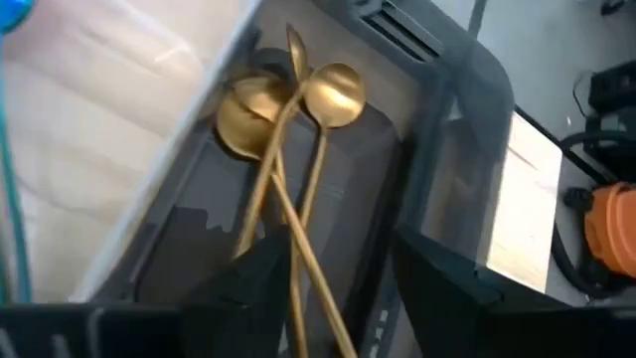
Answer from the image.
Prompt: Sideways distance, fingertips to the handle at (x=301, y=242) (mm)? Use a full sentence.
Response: Lining my fingers up with the handle at (x=301, y=242) takes a sideways move of 18 mm to the left.

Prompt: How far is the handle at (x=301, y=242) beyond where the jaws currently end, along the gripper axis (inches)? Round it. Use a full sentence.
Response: The approach depth from the fingertips to the handle at (x=301, y=242) is about 2 in.

